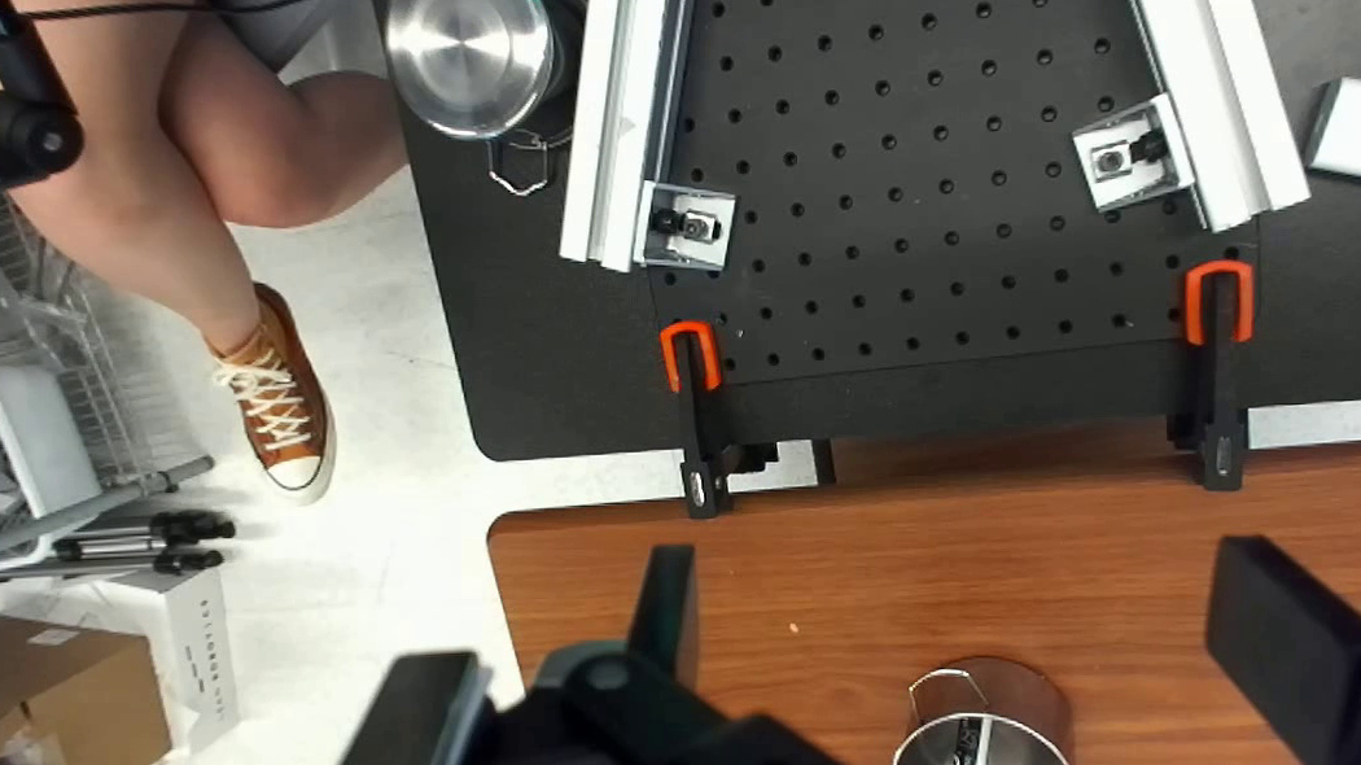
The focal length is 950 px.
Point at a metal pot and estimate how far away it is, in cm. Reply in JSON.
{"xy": [485, 51], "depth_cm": 48.2}
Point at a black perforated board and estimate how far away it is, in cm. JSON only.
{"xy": [882, 116], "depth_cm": 47.7}
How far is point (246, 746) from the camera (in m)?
1.996
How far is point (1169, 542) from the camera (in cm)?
49.0
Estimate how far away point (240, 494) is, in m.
1.798
